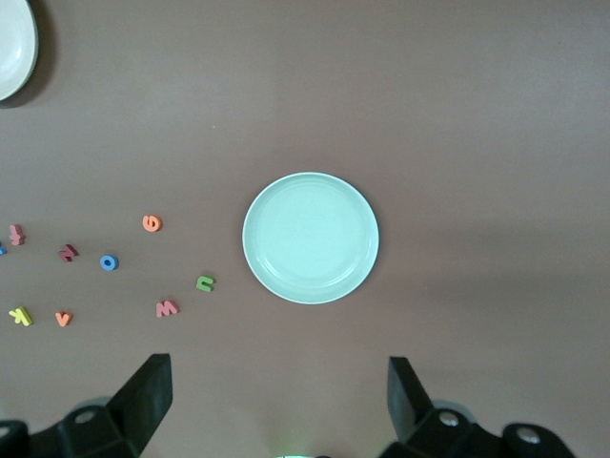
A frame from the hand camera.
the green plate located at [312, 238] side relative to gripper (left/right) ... right
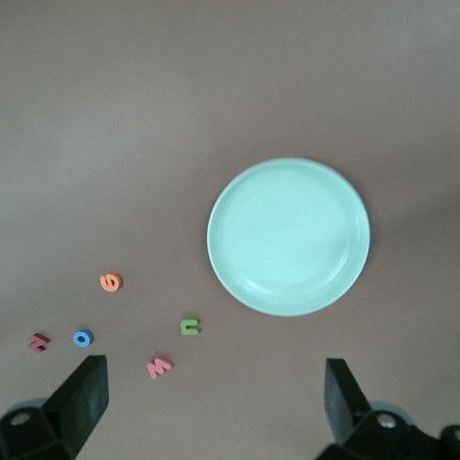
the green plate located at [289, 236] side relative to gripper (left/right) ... right
